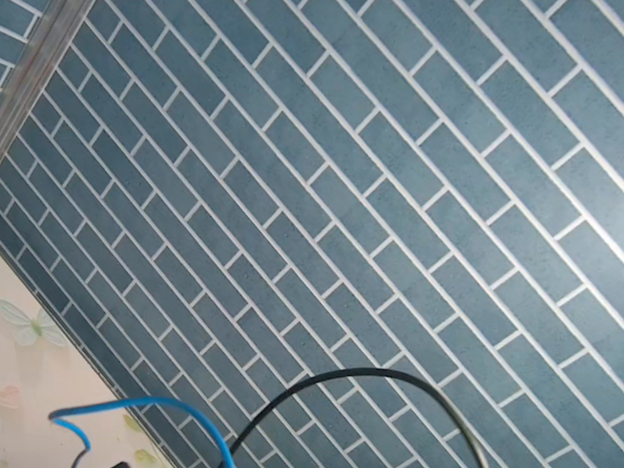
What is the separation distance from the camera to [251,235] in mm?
599

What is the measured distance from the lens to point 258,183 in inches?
23.35

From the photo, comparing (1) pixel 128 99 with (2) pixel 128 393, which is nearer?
(1) pixel 128 99

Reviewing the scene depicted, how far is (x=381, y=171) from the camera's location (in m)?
0.571

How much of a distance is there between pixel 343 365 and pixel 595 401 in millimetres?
303

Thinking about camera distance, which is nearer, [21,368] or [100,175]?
[21,368]

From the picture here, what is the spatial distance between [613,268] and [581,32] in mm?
240

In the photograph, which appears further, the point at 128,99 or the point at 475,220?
the point at 128,99

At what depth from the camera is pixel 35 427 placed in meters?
0.447

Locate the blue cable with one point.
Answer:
[230,464]

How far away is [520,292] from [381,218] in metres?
0.185

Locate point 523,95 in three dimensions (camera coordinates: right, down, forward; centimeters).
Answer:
(22.4, -13.4, 54.7)

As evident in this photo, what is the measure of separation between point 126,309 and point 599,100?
0.648 meters

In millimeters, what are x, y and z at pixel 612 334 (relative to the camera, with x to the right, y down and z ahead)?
(345, 117, 553)

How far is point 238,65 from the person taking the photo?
586 mm

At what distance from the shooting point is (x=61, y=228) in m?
0.639

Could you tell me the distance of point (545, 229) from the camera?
0.553m

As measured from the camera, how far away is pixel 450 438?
1.916ft
